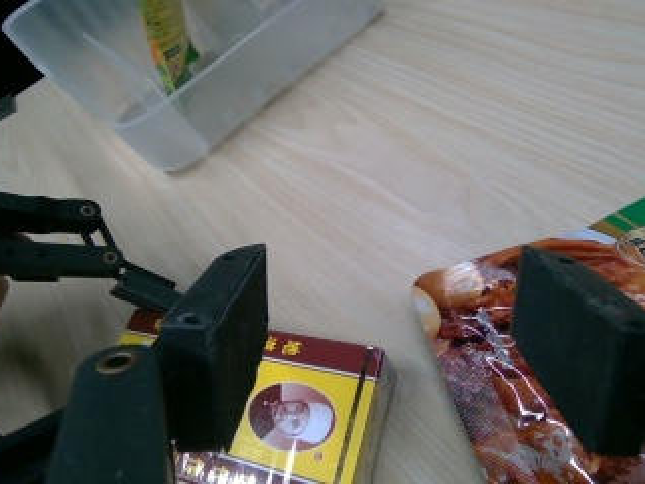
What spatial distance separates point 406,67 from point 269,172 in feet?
0.379

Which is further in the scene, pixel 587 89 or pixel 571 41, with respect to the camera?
pixel 571 41

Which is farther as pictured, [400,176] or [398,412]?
[400,176]

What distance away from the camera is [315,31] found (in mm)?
298

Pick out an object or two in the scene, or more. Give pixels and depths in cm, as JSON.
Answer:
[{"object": "box", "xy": [295, 402], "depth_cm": 15.4}]

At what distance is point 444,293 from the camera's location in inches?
6.94

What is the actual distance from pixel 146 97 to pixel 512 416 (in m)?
0.364

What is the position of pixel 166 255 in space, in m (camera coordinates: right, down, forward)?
(-0.090, 0.008, 0.258)

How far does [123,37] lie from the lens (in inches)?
13.84

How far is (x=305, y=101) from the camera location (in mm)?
301

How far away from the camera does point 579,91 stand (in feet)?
0.737

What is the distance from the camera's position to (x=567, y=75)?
9.23 inches

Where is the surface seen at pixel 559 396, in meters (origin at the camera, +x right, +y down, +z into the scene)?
(0.044, 0.029, 0.079)

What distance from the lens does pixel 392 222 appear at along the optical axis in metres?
0.216

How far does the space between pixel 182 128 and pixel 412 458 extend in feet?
0.730

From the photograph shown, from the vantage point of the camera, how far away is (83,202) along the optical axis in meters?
0.194

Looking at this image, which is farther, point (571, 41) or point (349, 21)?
point (349, 21)

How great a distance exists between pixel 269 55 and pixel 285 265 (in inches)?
5.72
